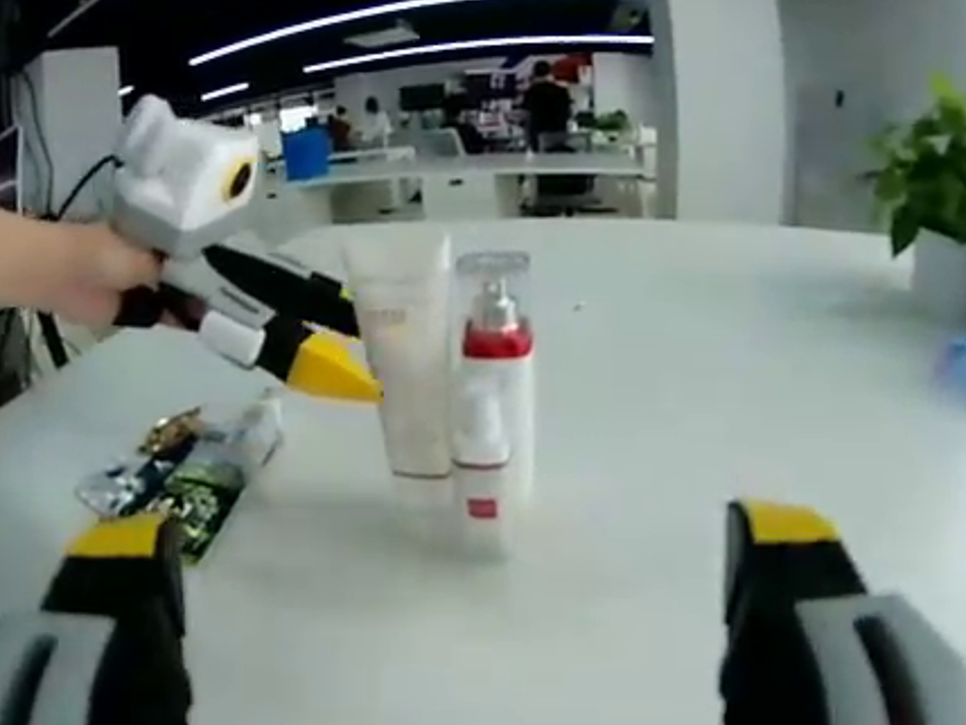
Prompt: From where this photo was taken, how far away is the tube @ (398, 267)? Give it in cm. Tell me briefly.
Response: That's 24.3 cm.

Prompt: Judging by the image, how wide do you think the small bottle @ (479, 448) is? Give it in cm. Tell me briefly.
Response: Somewhere near 2.8 cm.

